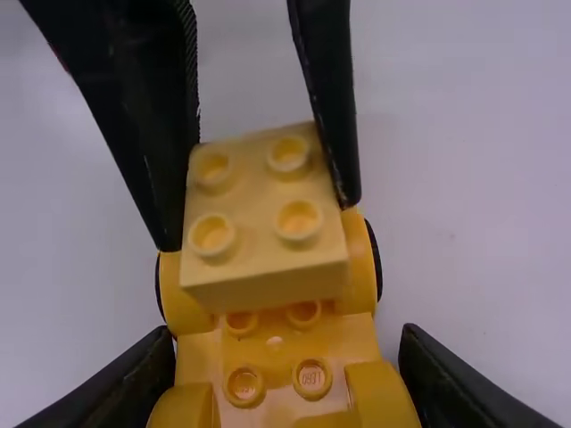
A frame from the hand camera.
Prompt: my fingertips and the pale block, less than 6.5 centimeters apart?
A: Yes
B: No
Response: A

